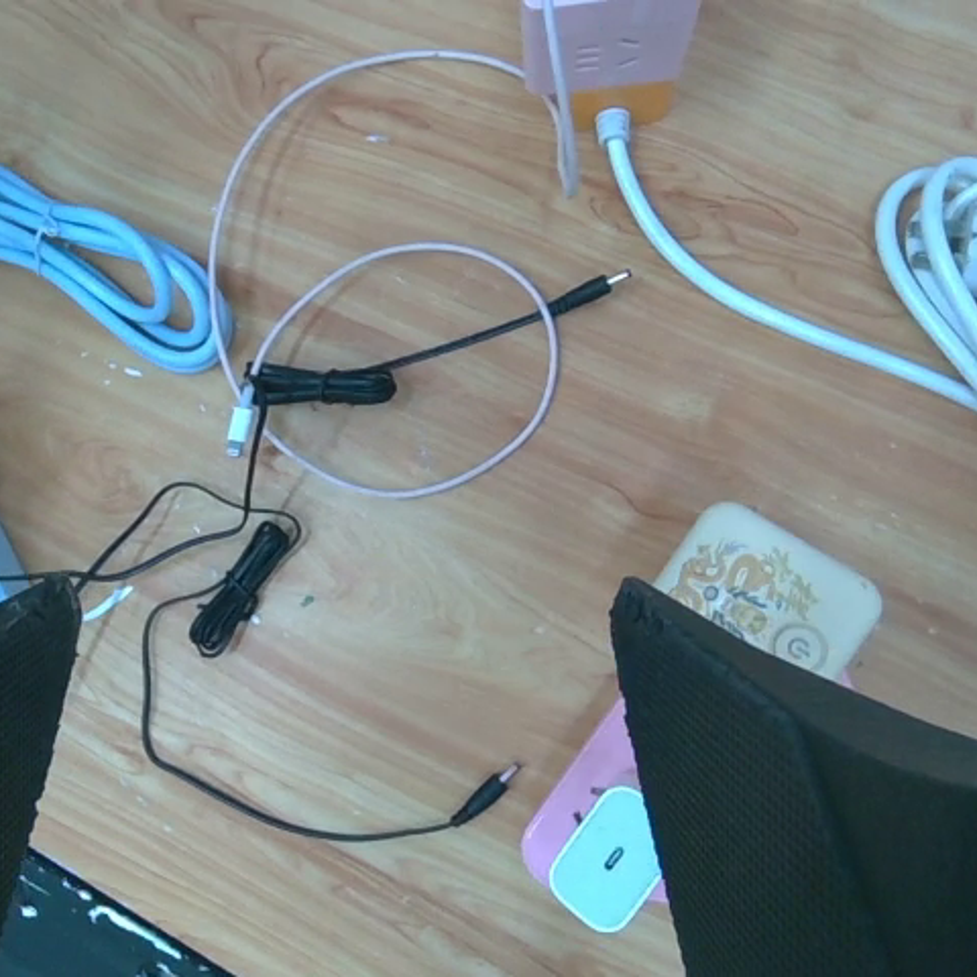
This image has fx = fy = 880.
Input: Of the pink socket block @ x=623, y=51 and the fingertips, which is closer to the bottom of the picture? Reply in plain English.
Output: The fingertips are nearer the bottom of the picture than the pink socket block @ x=623, y=51.
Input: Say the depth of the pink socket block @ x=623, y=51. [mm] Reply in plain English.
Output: Somewhere near 309 millimeters.
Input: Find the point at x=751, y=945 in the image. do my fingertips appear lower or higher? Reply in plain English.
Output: The fingertips are higher in the image.
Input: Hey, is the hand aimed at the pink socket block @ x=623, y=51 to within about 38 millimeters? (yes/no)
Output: no
